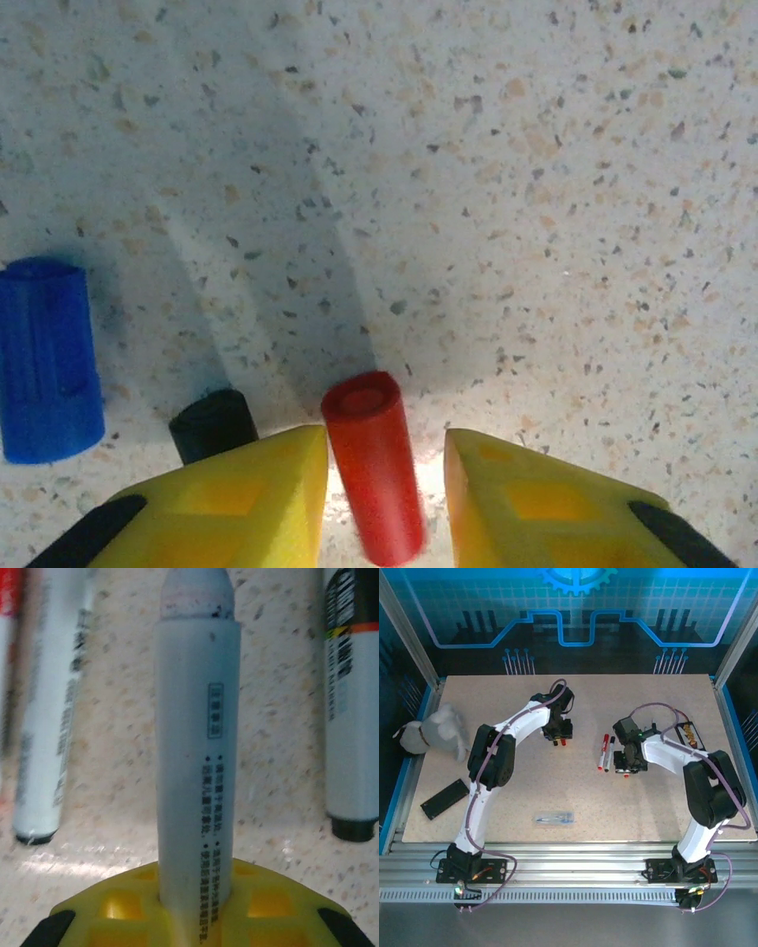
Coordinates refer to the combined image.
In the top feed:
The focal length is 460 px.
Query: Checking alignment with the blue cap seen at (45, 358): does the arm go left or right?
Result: left
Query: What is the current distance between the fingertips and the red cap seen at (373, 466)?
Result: 0.004m
